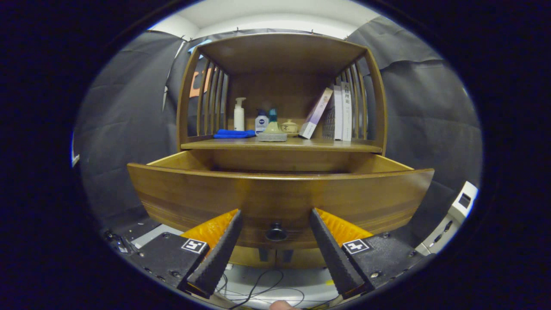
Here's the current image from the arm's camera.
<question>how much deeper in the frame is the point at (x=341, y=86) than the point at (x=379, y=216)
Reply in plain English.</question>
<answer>by 27 cm</answer>
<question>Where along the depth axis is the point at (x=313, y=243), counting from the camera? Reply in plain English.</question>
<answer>Depth: 16 cm.</answer>
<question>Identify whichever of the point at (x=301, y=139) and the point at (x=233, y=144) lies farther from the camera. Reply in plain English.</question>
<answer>The point at (x=301, y=139) is deeper.</answer>
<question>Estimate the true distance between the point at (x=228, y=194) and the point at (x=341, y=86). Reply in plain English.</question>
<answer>It's about 54 cm.</answer>
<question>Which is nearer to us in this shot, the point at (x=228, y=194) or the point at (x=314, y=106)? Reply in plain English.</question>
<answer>I'd say the point at (x=228, y=194).</answer>
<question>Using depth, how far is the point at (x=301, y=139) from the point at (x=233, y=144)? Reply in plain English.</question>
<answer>Close to 25 cm.</answer>
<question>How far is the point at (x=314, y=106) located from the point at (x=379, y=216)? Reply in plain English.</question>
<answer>Somewhere around 50 cm.</answer>
